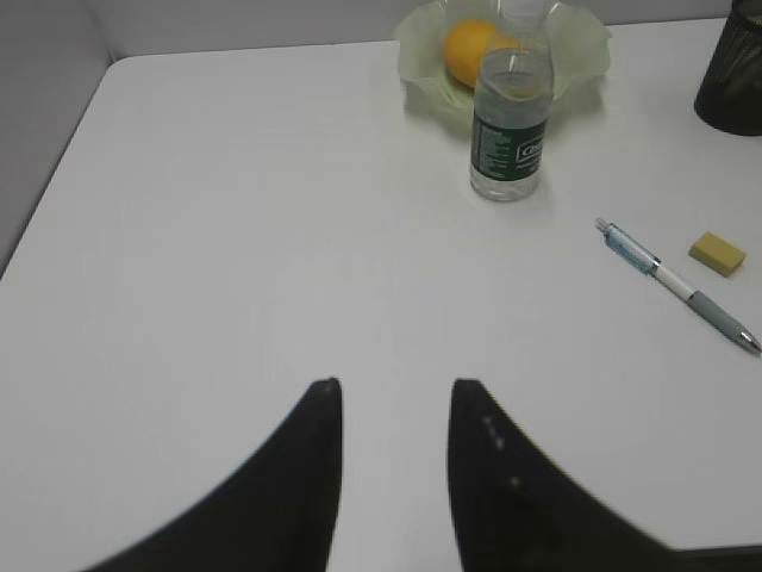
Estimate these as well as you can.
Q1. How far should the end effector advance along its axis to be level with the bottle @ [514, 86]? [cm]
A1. 34.5 cm

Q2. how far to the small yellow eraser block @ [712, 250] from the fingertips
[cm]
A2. 40.8 cm

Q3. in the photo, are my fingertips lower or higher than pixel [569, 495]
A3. higher

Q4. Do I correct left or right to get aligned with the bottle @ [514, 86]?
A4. right

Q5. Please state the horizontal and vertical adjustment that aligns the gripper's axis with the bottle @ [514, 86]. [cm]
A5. right 9.3 cm; up 4.1 cm

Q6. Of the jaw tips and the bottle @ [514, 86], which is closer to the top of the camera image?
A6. the bottle @ [514, 86]

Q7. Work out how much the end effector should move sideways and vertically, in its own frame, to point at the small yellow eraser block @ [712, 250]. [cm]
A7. right 24.4 cm; down 7.6 cm

